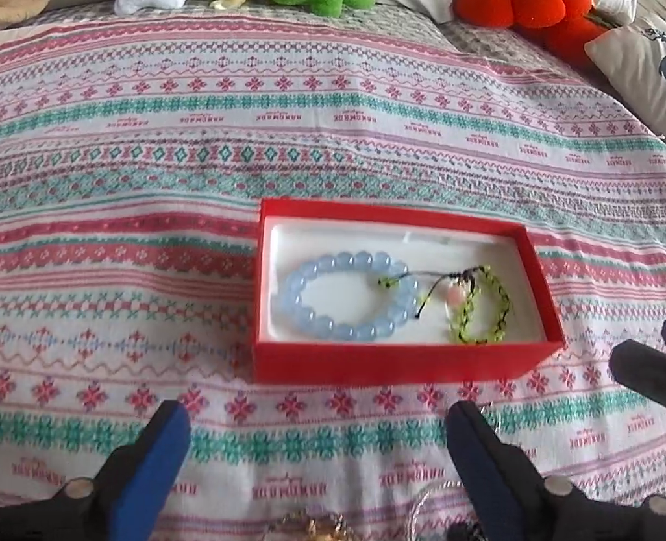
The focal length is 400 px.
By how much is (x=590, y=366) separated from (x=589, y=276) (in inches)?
3.54

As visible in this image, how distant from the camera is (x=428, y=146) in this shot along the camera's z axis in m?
0.366

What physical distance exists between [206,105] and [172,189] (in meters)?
0.127

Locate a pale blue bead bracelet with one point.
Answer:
(343, 298)

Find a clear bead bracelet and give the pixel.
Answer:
(446, 533)

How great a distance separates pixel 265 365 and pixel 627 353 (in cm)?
16.9

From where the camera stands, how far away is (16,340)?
0.572 ft

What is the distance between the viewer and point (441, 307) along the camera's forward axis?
0.227 meters

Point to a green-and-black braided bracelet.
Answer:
(481, 310)

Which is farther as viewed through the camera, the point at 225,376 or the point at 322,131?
the point at 322,131

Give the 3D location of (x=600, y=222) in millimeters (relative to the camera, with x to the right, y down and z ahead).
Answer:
(295, -59, 369)

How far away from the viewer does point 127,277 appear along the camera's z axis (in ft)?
0.720

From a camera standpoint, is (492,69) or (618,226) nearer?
(618,226)

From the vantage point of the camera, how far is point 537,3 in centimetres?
56.6

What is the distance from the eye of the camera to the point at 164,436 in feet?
0.304

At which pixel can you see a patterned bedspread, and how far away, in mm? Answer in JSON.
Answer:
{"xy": [72, 257], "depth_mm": 219}

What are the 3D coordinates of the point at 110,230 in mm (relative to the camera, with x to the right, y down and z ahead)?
(-151, -30, 243)

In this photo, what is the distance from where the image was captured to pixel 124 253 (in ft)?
0.757

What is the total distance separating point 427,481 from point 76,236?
0.272 meters

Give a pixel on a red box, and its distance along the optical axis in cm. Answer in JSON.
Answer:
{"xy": [397, 362], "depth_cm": 20.1}

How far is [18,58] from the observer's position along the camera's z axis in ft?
1.017
